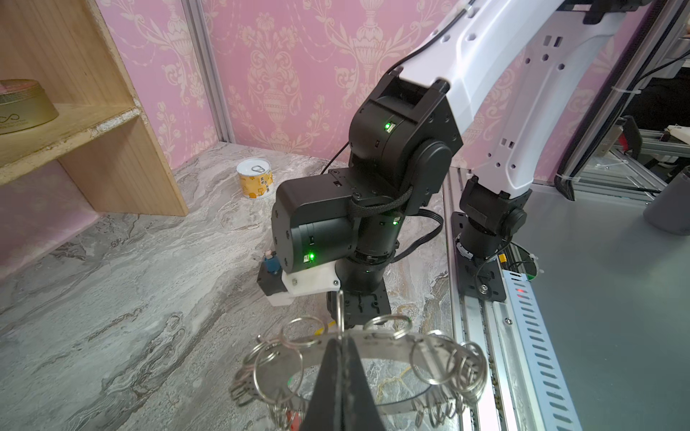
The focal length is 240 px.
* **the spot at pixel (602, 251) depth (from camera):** 47.1 cm
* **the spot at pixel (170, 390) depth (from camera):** 29.0 cm
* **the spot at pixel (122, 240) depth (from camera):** 46.7 cm
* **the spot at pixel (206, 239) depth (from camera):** 47.4 cm
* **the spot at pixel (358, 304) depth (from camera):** 26.1 cm
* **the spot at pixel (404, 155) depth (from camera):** 17.6 cm
